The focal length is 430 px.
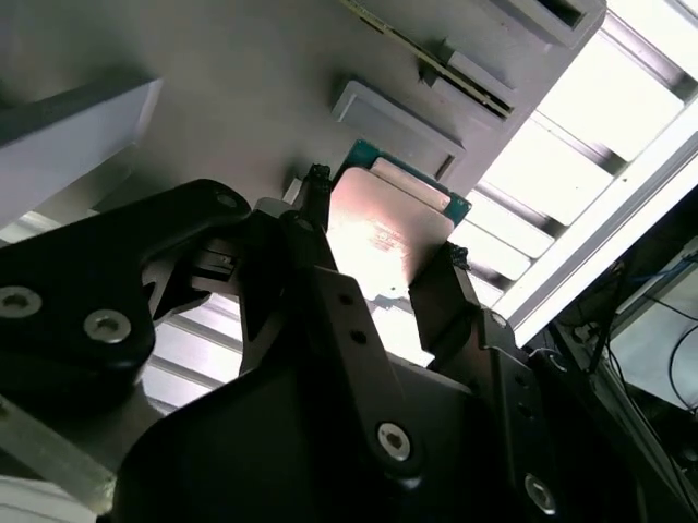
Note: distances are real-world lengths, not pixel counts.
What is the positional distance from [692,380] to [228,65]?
160.7cm

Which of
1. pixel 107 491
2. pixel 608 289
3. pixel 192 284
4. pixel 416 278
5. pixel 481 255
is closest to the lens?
pixel 107 491

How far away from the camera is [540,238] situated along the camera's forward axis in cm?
22.5

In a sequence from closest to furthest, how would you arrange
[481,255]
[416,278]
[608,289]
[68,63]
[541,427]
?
[541,427] < [416,278] < [68,63] < [481,255] < [608,289]

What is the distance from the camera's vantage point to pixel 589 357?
107.6 centimetres

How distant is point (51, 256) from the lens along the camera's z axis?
0.231ft

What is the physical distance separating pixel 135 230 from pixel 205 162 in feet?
0.401

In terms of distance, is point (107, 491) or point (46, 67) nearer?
point (107, 491)

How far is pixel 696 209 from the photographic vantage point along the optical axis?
3.128ft

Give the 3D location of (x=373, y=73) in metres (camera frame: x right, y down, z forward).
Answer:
(0.011, -0.076, 0.177)

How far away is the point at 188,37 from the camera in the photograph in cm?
17.1

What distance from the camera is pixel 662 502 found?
79 millimetres

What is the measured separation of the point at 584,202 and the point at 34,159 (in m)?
0.225

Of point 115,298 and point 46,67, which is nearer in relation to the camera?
point 115,298

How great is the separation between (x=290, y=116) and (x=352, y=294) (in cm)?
12.2

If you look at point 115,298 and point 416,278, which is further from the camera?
point 416,278

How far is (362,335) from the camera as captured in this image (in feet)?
0.264

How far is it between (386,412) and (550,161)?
0.178m

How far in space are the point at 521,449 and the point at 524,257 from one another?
0.175m

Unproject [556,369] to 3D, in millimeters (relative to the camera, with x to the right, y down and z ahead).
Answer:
(52, 27, 106)

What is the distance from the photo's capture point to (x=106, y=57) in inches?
6.90

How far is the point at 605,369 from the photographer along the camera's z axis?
3.335 ft

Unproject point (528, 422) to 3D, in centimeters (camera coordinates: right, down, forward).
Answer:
(3.4, 3.1, 8.1)
